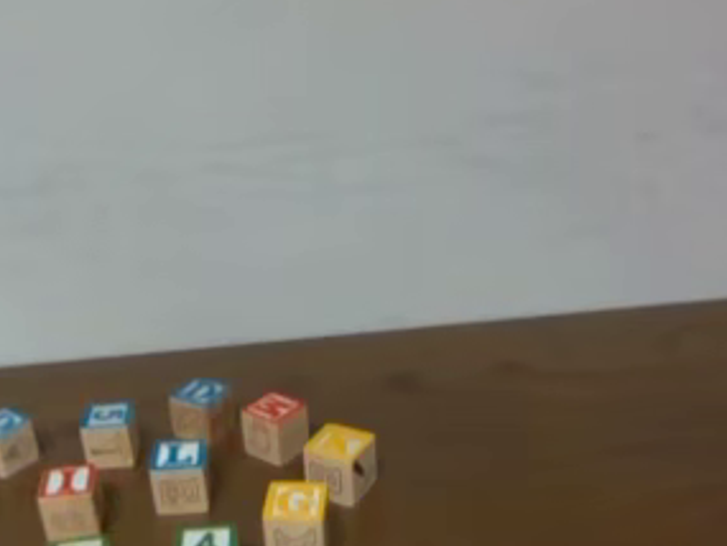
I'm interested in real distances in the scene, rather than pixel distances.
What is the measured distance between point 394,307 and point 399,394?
10.4cm

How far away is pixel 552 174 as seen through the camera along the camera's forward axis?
2.077 feet

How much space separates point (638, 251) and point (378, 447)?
0.28 m

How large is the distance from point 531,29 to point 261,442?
328 millimetres

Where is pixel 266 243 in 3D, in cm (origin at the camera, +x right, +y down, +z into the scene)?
(-7.3, -2.2, 61.9)

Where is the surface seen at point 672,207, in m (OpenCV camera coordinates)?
(0.216, -0.045, 0.657)

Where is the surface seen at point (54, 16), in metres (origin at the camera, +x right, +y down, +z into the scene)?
(-0.206, -0.173, 0.540)

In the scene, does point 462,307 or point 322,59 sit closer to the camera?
point 322,59

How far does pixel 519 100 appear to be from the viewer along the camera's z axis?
2.002 ft

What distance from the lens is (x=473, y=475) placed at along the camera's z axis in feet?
1.57

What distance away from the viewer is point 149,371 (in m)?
0.60

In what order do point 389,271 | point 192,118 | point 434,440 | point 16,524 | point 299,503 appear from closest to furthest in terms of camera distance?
point 299,503, point 16,524, point 434,440, point 192,118, point 389,271

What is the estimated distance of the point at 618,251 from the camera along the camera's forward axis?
2.174 ft

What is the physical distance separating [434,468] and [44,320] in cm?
32.3

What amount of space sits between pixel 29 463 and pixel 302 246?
0.831 feet

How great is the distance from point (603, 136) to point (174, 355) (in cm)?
34.5

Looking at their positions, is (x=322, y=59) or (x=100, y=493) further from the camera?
(x=322, y=59)

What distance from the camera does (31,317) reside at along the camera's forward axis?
0.61 metres

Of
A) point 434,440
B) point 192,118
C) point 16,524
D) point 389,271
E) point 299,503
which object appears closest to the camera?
point 299,503

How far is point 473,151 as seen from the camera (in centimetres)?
61.9

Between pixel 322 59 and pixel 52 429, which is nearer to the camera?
pixel 52 429

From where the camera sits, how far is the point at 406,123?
1.980 ft

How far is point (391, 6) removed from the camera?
0.57m
